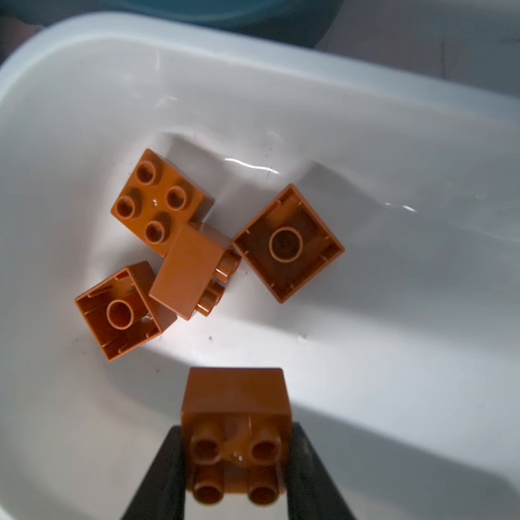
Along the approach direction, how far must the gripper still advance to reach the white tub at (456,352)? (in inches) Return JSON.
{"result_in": 1.6}
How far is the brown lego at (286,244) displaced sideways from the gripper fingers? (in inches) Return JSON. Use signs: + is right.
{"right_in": 1.0}
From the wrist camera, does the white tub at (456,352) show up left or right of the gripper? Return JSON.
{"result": "right"}
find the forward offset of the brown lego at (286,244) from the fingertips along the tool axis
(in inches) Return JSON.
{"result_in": 1.9}
